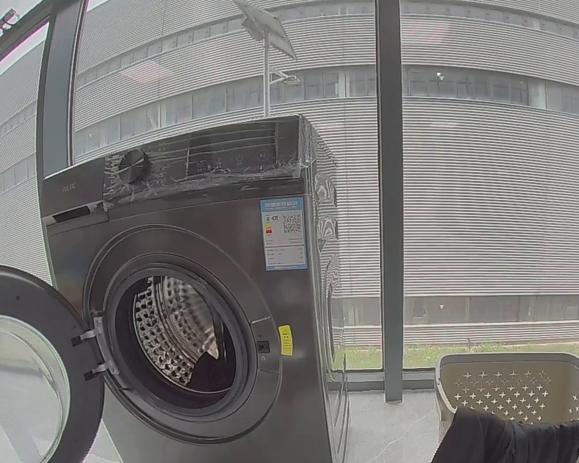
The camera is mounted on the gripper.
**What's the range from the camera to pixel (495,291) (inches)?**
38.9

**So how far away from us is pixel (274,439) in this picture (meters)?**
0.532

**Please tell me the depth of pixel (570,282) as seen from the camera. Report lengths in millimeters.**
897

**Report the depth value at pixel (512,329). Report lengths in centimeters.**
97.1

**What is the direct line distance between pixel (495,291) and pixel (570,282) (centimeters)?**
34.8

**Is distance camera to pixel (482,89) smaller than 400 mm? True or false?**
false

